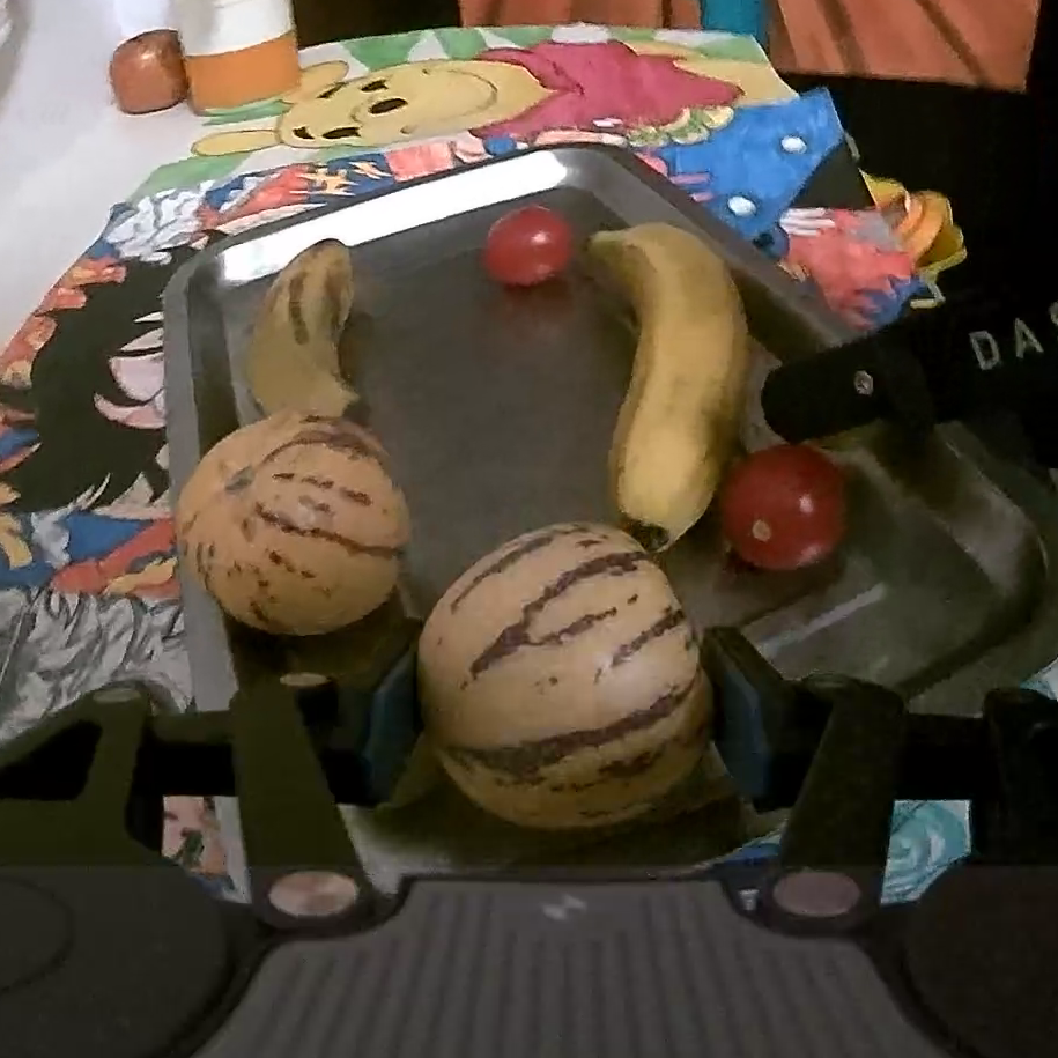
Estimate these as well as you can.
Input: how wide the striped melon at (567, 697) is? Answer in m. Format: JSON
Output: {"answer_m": 0.044}
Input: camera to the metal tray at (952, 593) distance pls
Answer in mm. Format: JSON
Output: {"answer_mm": 192}
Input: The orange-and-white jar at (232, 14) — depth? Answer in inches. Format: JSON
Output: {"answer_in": 18.3}
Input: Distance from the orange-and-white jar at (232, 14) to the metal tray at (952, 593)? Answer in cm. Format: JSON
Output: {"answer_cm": 50.8}
